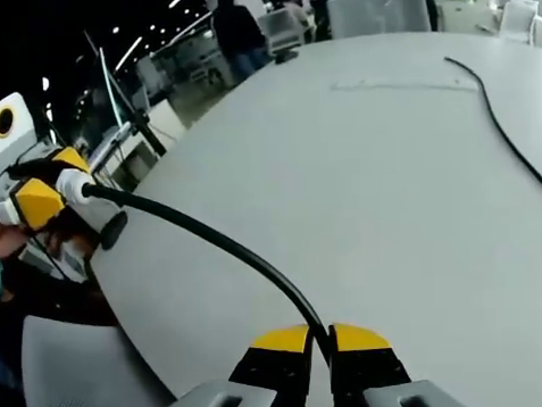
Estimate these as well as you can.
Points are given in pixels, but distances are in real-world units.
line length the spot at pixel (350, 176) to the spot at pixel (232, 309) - 7.7 in
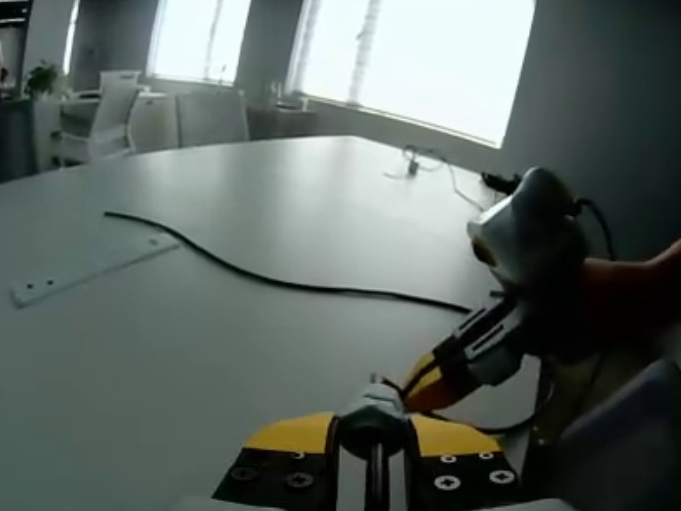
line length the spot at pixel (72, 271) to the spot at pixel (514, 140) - 91.5 in
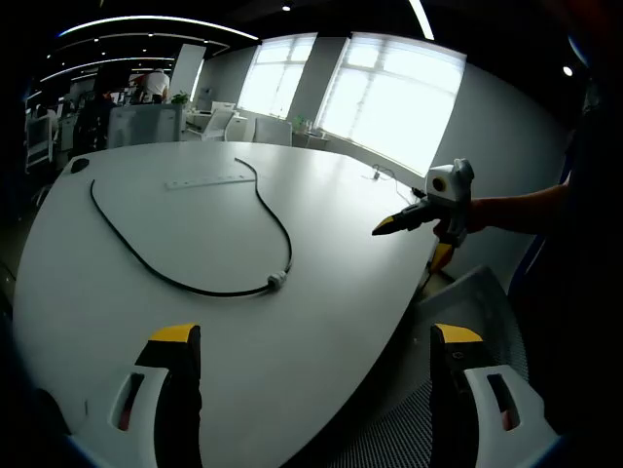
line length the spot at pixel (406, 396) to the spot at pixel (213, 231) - 16.4 in
